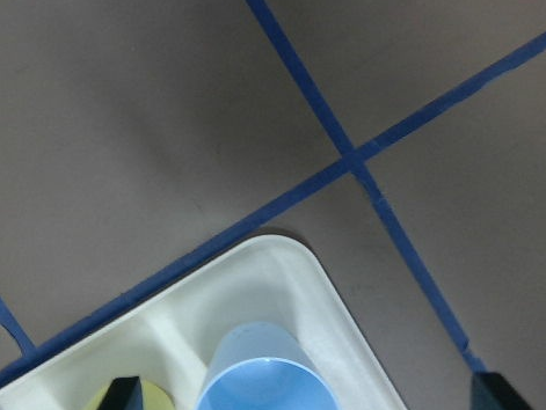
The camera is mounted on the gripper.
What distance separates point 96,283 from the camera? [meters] 0.333 m
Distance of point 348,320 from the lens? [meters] 0.347 m
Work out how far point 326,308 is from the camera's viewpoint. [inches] 13.6 in
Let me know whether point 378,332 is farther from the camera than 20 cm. Yes
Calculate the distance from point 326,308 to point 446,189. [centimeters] 10.8 cm
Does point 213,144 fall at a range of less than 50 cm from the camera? Yes
